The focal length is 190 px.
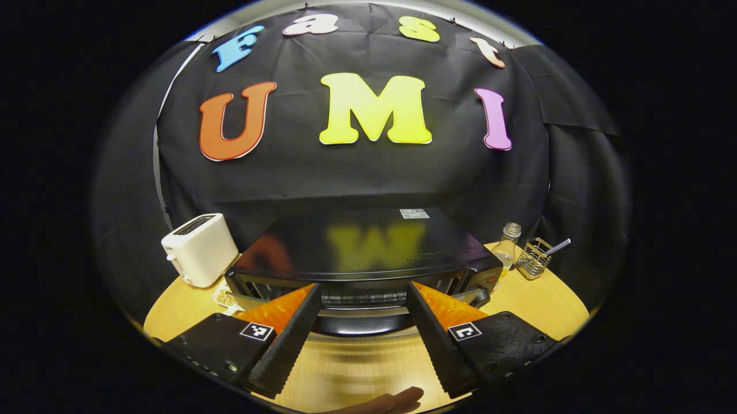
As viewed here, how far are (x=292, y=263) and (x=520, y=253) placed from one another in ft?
2.040

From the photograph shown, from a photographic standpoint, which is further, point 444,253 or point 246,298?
point 444,253

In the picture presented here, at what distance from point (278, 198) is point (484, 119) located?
29.04 inches

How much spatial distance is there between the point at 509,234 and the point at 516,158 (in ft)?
1.700

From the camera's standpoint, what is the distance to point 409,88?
17.40 inches

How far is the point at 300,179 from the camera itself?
1.585 feet

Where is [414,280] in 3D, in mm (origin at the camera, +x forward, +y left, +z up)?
(158, -46, -76)

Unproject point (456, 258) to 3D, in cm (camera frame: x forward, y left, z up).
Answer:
(17.7, -9.9, -6.1)

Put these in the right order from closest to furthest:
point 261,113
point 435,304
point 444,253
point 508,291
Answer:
point 435,304, point 444,253, point 508,291, point 261,113

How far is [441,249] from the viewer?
0.645ft

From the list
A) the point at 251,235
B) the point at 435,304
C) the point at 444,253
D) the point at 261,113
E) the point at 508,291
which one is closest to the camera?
the point at 435,304

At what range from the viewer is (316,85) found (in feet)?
1.347

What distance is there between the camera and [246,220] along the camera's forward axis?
1.616 feet

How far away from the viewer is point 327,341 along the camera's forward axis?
0.224 m

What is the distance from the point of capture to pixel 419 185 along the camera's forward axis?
0.525 m

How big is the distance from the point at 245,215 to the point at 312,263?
44.7cm

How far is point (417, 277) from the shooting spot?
0.514 ft

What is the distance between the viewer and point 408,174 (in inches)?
20.27

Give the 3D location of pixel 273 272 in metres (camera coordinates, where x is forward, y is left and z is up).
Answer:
(0.160, 0.094, -0.072)

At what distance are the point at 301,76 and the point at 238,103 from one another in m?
0.225

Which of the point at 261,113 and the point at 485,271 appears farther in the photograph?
the point at 261,113

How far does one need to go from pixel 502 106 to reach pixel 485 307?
757mm

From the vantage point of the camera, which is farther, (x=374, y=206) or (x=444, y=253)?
(x=374, y=206)
